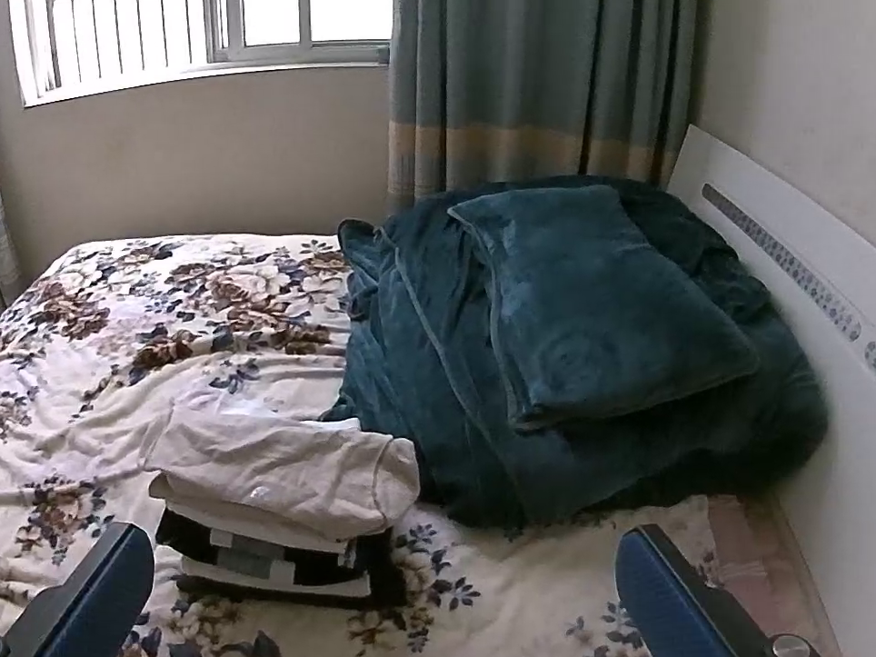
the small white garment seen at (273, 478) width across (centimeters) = 15.8
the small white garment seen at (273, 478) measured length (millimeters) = 332
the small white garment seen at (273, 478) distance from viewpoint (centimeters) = 65.2
